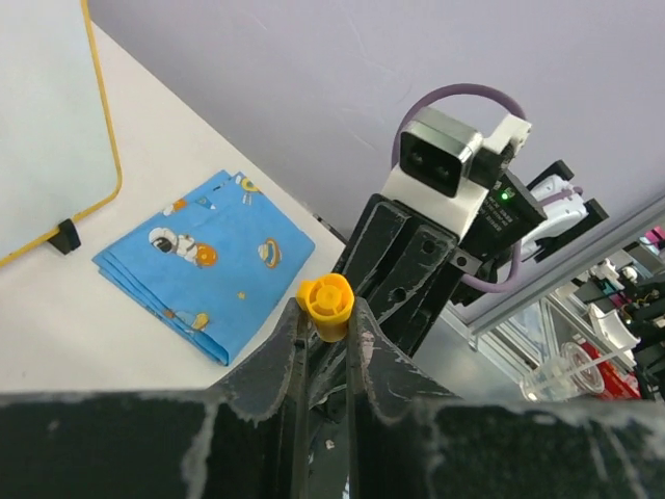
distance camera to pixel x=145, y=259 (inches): 19.8
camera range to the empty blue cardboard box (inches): no empty blue cardboard box visible
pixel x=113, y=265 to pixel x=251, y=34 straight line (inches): 18.2
